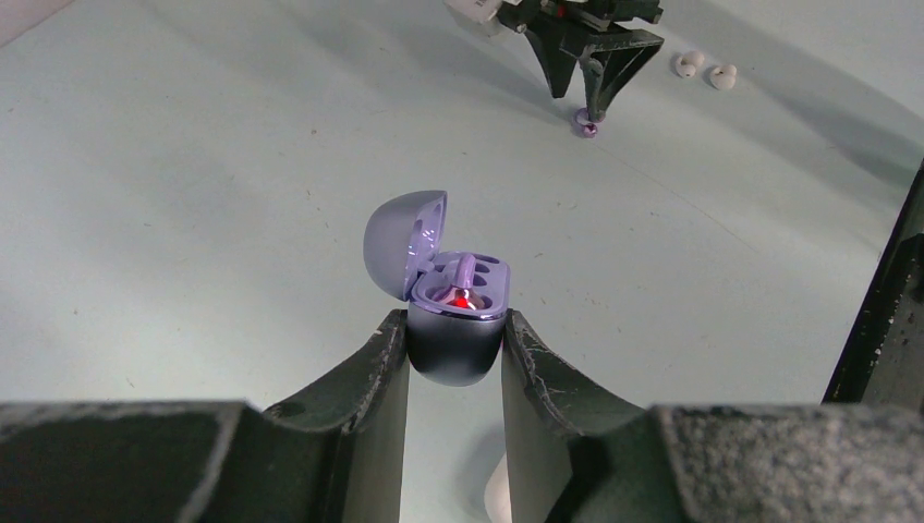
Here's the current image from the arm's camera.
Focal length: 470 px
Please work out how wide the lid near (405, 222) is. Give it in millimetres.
Approx. 21 mm.
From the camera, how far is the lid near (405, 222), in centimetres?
Approx. 12.7 cm.
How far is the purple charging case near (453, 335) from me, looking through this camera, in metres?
Approx. 0.119 m.
